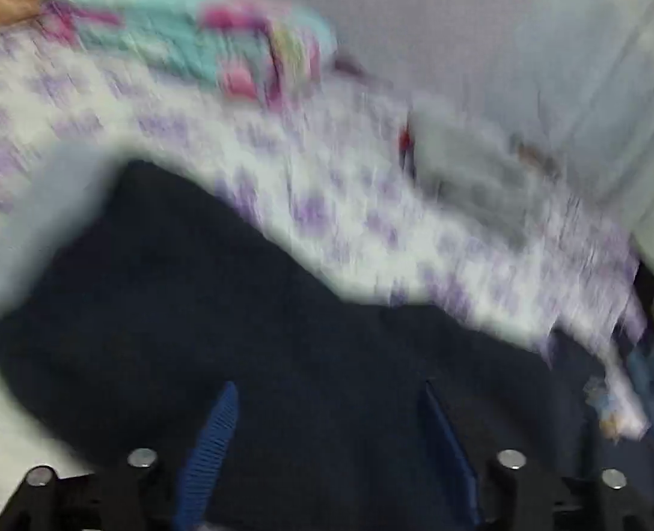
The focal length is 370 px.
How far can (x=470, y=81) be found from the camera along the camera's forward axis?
729 mm

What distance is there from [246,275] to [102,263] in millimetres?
63

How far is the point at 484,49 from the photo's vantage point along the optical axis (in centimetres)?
68.2

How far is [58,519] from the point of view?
0.160ft

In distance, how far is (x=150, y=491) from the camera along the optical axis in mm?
61

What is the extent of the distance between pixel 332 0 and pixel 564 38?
549 millimetres

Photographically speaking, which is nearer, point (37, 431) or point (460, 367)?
point (37, 431)

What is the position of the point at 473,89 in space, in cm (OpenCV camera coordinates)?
(33.5, -41.2, 73.6)

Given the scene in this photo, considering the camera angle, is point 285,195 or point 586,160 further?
point 586,160

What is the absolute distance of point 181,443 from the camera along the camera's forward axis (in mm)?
77

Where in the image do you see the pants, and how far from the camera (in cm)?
[271, 321], 15.5 cm

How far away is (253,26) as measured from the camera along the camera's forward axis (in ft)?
1.258

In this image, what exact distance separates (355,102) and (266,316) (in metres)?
0.644

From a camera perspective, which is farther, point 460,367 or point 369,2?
point 369,2

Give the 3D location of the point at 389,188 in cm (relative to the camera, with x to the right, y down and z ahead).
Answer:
(7.8, -9.6, 44.9)

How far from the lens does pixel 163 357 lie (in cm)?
11.9

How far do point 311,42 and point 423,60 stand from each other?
354 millimetres

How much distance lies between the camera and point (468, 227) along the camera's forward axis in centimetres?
49.2
